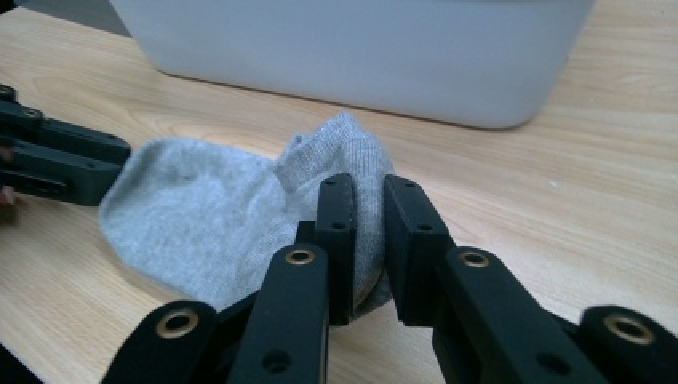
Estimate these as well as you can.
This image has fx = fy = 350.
Q1. From where this photo was taken, how far away is the sock at (199, 208) in centimeters? Roughly is fine. Number only.
A1. 17

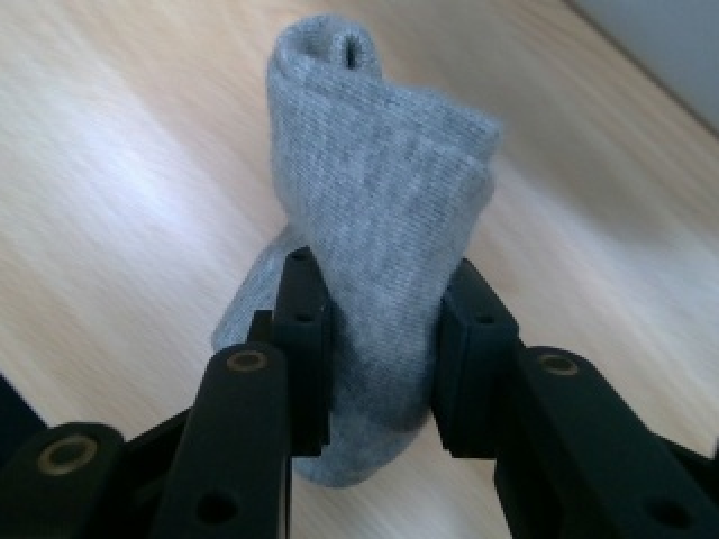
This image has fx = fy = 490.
Q2. From where this photo was taken, how far away is the point at (122, 59) in centimeters? Roughly is fine. Number only.
A2. 14

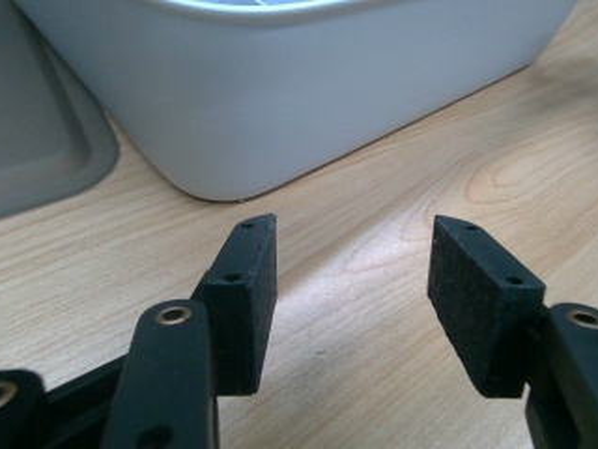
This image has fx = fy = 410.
Q3. From where this photo was taken, how far away is the point at (391, 272) in centimeters? Roughly is fine. Number only.
A3. 15

